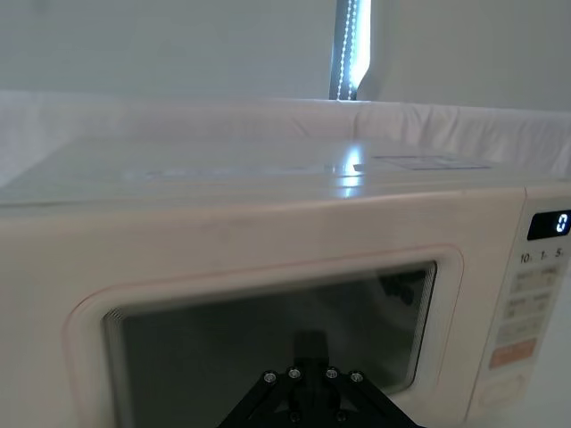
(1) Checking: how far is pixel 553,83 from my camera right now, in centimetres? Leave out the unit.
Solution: 89
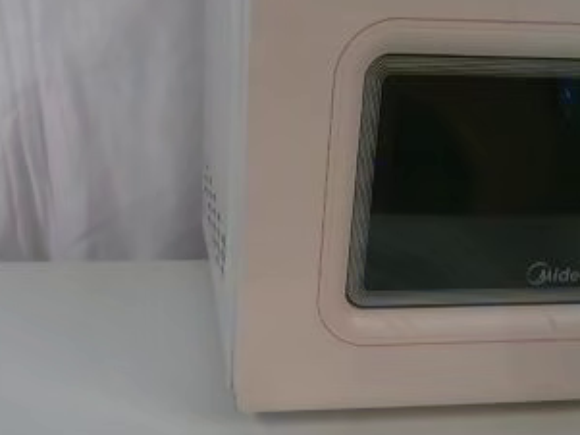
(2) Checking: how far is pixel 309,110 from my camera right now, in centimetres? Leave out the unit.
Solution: 34
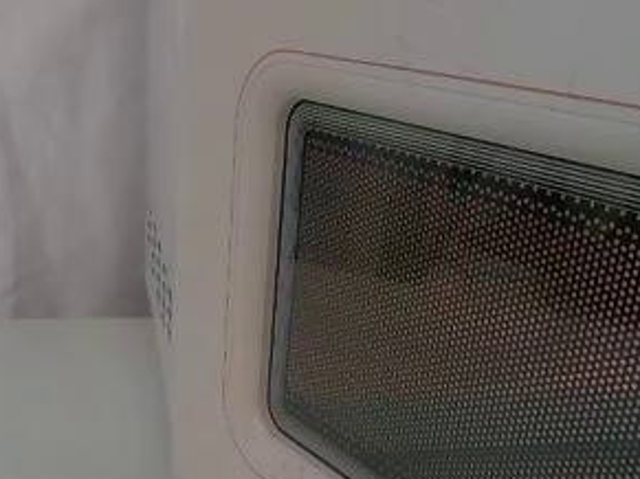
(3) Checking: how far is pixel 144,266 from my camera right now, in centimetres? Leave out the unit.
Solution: 67
